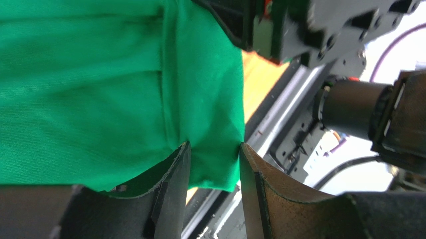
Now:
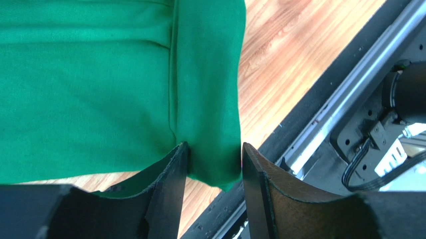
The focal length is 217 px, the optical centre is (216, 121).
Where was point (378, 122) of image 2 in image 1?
[308, 134]
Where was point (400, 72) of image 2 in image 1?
[327, 89]
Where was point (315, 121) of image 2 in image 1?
[258, 133]
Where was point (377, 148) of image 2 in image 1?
[306, 153]
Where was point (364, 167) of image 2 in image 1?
[295, 169]
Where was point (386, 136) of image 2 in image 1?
[313, 141]
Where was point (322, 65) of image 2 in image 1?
[266, 88]
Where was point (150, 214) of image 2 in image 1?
on the gripper
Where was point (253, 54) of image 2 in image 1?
hidden
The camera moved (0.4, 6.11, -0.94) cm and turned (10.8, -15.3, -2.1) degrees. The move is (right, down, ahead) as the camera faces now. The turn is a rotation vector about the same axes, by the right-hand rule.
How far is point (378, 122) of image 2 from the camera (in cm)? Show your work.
Match in image 1: (308, 134)
Lens distortion: small
With the camera's turn undone = (308, 134) rotated by (-10.8, 15.3, 2.1) degrees = (391, 188)
Disparity in y = 188 - 122 = 66 px
Pixels from centre = 188 - 121 = 67 px
Depth = (focal length × move down - pixels from centre × move ahead) / disparity = (217 × 6.11 - 67 × (-0.94)) / 66 = (1325.87 - (-62.98)) / 66 = 1388.85 / 66 = 21.0 cm
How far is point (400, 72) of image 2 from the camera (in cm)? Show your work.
Match in image 1: (327, 89)
Lens distortion: small
With the camera's turn undone = (327, 89) rotated by (-10.8, 15.3, 2.1) degrees = (413, 134)
Disparity in y = 134 - 72 = 62 px
Pixels from centre = 134 - 121 = 13 px
Depth = (focal length × move down - pixels from centre × move ahead) / disparity = (217 × 6.11 - 13 × (-0.94)) / 62 = (1325.87 - (-12.22)) / 62 = 1338.09 / 62 = 21.6 cm
